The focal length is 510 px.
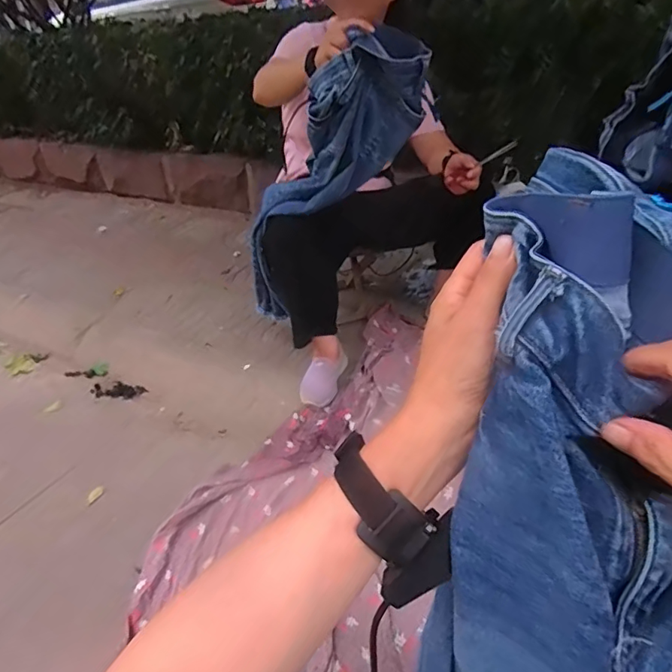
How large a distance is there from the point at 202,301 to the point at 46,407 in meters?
0.58

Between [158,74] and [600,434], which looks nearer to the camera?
[600,434]

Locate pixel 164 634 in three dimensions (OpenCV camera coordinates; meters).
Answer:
(-0.100, 0.174, 0.298)

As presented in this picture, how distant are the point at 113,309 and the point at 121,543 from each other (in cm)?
91.5

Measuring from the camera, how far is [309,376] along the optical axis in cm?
134.8

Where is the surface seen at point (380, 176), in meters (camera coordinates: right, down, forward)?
(0.127, -0.453, 1.451)

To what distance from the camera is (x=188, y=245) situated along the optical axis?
2.20 meters

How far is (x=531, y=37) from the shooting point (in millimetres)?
1438

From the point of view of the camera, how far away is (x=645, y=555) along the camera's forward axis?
0.28m

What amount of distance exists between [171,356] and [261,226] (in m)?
0.60

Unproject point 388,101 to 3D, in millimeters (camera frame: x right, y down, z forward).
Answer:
(103, -455, 989)

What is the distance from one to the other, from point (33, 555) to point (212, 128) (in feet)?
5.75

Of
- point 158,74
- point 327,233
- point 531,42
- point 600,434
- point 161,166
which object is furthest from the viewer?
point 161,166

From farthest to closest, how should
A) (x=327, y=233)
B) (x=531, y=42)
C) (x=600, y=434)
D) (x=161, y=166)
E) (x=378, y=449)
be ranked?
(x=161, y=166) > (x=531, y=42) > (x=327, y=233) > (x=378, y=449) > (x=600, y=434)

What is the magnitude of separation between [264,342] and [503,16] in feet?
3.77

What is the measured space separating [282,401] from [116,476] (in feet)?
1.43

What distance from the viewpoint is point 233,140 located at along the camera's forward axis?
2165mm

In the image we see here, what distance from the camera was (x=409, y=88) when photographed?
97.4 centimetres

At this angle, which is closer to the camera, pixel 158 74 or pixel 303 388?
pixel 303 388

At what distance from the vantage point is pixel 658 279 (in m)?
0.28

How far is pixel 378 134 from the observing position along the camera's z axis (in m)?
1.04

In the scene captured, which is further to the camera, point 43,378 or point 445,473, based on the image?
point 43,378

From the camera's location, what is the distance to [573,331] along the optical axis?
262mm
